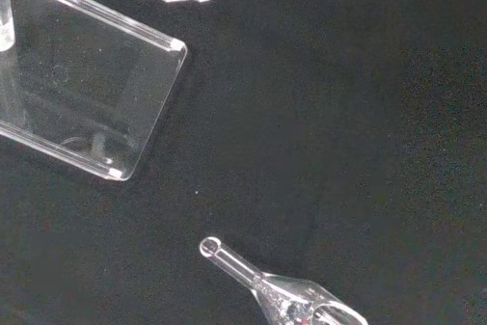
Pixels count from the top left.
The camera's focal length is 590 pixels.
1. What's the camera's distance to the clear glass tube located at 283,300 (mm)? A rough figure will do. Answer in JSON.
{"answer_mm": 314}
